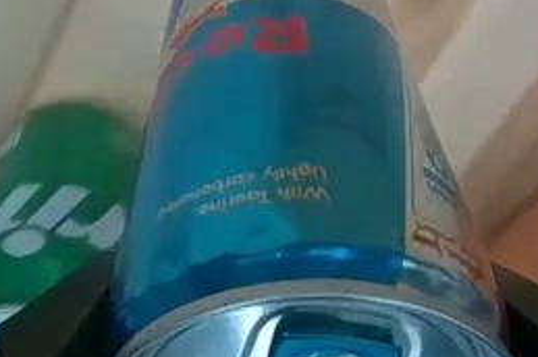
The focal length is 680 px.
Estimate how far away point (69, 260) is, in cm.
19.0
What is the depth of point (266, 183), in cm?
8.1
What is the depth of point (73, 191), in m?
0.21
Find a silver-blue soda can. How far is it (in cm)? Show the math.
Position in the image: (277, 135)
Edge pixels: (114, 268), (451, 176)
Size in the image = √((451 − 114)² + (268 − 176)²) = 349 px
Actual size ≈ 4.7 cm
Depth = focal length × actual size ÷ size in the image = 680 × 4.7 ÷ 349 = 9.2 cm
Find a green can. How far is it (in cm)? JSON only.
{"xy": [28, 231], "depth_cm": 19.9}
